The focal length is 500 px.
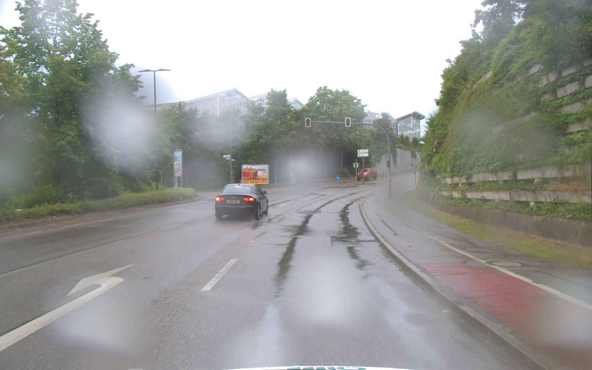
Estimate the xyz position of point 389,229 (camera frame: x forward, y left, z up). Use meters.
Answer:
(15.62, -2.79, -1.41)

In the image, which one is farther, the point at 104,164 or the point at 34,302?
the point at 104,164

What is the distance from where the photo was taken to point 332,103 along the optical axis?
79.1 meters

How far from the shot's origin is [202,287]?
718cm

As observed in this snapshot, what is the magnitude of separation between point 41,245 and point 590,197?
12.3 metres

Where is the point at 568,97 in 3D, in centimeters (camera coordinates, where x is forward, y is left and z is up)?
(1362, -733, 221)

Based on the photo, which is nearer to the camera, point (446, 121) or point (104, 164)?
point (104, 164)

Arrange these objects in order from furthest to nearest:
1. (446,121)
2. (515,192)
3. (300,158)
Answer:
(300,158), (446,121), (515,192)

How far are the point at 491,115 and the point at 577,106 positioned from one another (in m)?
5.20

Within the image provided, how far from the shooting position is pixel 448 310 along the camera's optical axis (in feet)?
20.1

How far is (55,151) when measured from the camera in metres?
20.1

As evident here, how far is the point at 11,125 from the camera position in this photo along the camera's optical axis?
1966 centimetres

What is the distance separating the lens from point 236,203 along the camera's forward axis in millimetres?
19023

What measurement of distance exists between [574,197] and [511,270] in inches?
173

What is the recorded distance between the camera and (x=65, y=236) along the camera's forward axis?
13508 mm

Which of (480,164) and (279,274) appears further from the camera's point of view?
(480,164)

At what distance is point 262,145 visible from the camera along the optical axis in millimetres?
69118

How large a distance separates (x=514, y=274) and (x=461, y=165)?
42.7ft

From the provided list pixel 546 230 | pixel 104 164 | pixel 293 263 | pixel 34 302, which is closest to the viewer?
pixel 34 302

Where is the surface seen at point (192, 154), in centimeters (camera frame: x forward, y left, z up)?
(6642, 1447, 356)

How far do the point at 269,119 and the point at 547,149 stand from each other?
56549mm

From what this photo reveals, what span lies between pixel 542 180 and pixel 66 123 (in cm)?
1790

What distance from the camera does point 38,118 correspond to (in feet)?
69.4
